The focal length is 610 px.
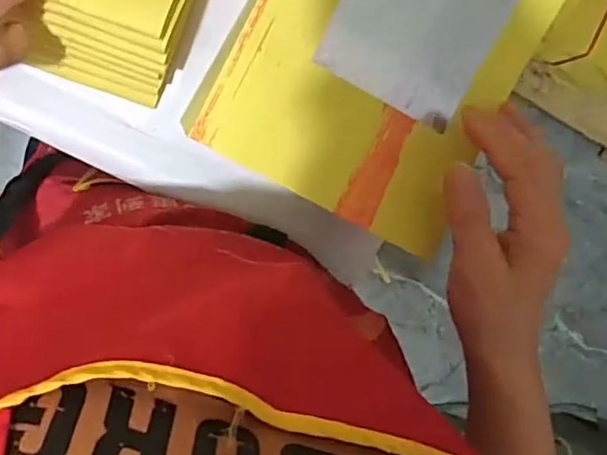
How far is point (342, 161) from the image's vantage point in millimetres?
340

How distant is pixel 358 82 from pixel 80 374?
0.23m

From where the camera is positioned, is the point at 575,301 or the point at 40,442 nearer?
the point at 40,442

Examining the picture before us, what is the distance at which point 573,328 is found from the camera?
1.65m

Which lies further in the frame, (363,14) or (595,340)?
(595,340)

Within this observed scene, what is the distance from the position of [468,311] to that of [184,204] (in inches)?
7.72

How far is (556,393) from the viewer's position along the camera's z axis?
1761 millimetres

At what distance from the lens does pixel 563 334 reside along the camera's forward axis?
1634 millimetres

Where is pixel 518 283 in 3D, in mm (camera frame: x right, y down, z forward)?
(106, 26, 324)

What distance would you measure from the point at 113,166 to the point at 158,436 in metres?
0.27

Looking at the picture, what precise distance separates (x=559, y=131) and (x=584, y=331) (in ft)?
1.83

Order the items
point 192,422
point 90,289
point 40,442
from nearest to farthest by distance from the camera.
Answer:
point 40,442
point 192,422
point 90,289

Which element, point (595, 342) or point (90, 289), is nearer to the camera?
point (90, 289)

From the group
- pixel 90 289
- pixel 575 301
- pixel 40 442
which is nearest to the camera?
pixel 40 442

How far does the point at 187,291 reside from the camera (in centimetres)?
25.6

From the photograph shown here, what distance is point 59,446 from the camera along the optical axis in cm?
16.7

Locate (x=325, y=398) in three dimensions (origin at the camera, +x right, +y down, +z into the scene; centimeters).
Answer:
(0.6, 5.8, 21.6)

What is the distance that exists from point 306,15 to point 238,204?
158 millimetres

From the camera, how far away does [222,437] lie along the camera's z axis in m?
0.19

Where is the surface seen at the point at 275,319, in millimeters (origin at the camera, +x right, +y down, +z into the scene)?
(-12, 36, 252)

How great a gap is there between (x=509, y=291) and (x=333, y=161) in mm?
110

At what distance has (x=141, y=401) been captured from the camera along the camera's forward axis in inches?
7.35

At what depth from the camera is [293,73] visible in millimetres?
330
